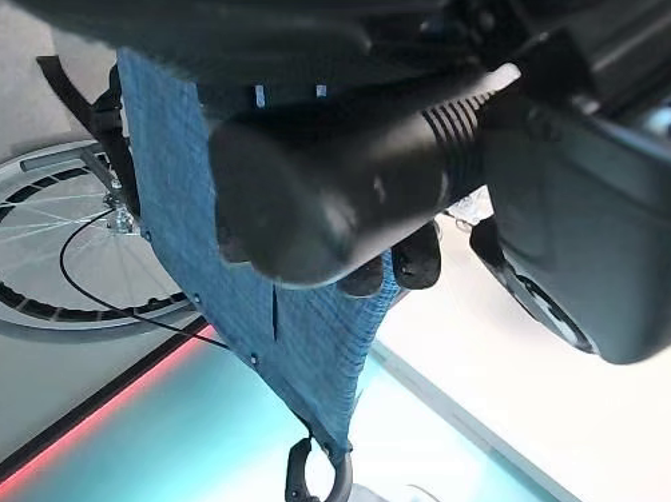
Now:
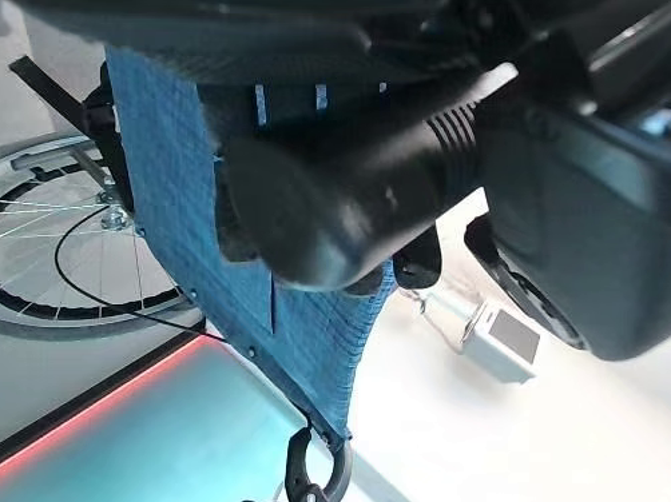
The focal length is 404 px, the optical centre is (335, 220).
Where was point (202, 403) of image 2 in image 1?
hidden
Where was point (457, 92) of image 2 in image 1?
on the gripper
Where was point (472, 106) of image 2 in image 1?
on the gripper
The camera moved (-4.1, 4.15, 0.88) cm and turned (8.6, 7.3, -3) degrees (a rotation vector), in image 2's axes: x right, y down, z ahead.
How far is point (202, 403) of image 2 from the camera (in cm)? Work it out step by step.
In image 1: hidden, so can't triangulate
Depth by eye ~ 147.7 cm
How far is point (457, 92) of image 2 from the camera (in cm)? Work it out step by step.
In image 1: it moves with the camera, so can't triangulate
Depth by eye ~ 8.2 cm
